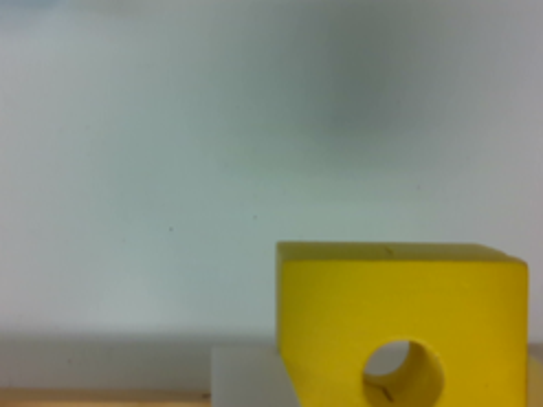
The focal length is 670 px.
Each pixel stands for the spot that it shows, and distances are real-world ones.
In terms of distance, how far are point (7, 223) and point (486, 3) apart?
19.1cm

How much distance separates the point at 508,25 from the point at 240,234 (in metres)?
0.124

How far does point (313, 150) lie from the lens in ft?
0.814

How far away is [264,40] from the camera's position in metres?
0.243

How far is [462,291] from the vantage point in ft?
0.452

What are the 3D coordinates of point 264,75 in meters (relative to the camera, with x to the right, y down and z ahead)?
(-0.002, -0.047, 0.245)

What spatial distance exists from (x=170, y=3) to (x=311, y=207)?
9.0 cm

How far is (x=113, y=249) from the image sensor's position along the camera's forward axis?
0.246 m

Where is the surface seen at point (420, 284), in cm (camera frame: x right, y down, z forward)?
(3.0, 1.6, 13.7)

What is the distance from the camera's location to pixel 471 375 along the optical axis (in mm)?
139

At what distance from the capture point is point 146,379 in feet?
0.820

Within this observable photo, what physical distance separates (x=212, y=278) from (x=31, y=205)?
0.232 feet

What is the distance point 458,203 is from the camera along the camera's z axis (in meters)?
0.253

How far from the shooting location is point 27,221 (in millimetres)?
243

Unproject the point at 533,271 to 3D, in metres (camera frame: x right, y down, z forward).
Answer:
(0.097, 0.025, 0.257)

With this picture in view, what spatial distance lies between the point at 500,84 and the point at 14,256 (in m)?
0.188

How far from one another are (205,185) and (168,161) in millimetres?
16

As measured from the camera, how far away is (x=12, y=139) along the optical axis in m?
0.240
